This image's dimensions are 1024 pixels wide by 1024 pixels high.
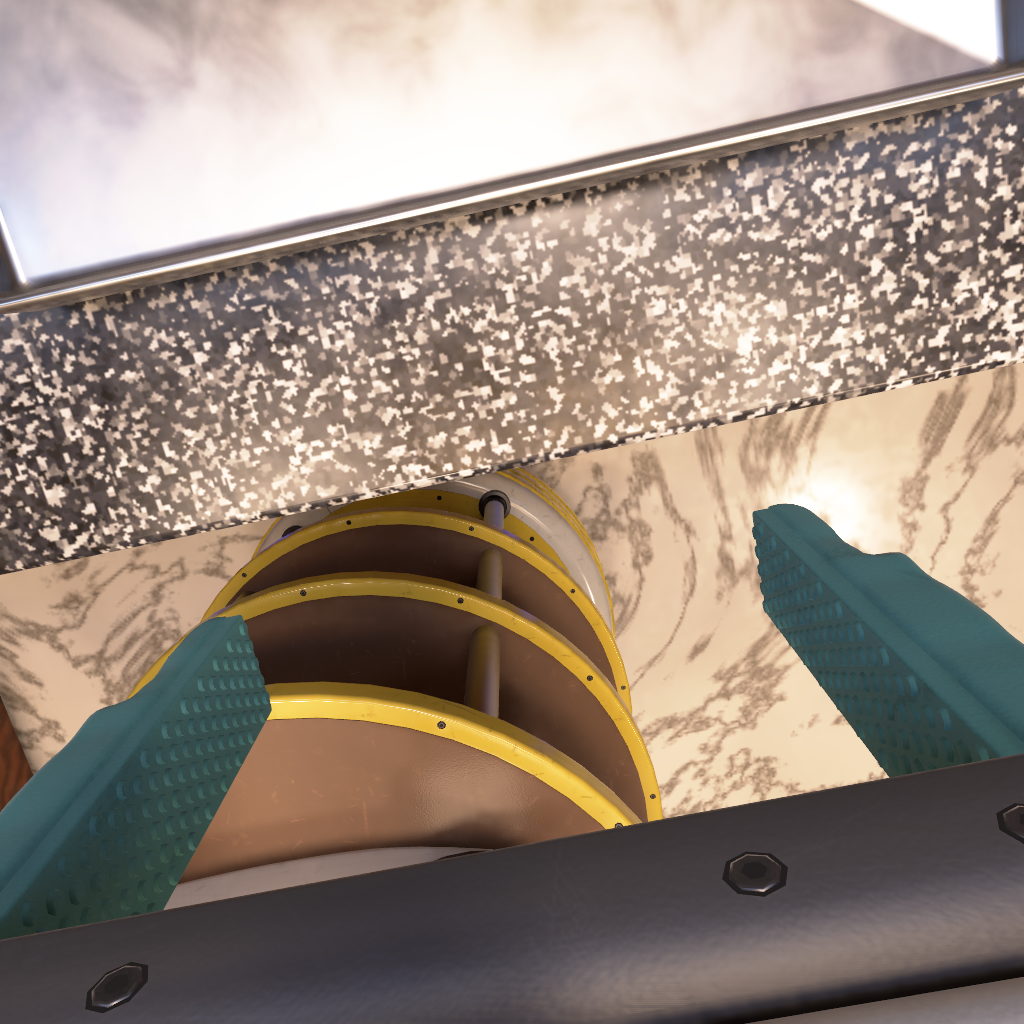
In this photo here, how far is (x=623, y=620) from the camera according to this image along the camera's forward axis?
1.519m

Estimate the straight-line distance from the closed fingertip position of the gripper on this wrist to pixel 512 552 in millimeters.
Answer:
834

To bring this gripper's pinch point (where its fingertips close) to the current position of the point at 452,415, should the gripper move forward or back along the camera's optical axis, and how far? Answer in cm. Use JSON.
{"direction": "forward", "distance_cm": 32.5}

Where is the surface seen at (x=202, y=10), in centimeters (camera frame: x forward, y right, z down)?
(43.4, -15.9, -25.7)

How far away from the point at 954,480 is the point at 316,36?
1341mm

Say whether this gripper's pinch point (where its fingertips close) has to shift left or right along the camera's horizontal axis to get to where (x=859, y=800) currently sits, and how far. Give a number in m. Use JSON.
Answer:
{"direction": "right", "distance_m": 0.030}

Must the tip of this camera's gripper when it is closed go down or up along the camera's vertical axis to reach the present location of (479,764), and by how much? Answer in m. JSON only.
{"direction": "down", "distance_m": 0.151}

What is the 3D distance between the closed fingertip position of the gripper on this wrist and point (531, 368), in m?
0.336

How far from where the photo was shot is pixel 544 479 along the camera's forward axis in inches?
56.97

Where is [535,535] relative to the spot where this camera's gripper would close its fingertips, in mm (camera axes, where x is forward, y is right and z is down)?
(1080, 37, 13)

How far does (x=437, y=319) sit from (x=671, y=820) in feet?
1.471

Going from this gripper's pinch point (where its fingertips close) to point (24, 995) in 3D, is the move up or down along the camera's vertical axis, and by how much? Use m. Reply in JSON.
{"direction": "down", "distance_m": 0.017}

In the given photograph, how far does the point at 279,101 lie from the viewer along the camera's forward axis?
446 millimetres

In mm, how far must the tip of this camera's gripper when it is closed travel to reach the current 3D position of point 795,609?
61

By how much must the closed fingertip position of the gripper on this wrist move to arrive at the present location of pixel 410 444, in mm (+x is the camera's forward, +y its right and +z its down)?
(330, -60, -63)

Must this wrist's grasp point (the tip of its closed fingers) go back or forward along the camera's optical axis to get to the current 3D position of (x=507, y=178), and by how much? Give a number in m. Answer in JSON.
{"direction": "forward", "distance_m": 0.272}

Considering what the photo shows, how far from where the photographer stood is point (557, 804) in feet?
1.928

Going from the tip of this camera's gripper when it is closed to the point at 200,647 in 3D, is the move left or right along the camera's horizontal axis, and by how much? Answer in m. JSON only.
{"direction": "left", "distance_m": 0.060}

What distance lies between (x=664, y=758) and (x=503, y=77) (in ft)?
4.518

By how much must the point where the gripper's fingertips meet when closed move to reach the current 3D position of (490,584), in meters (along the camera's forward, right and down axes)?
(0.714, -0.021, 0.055)
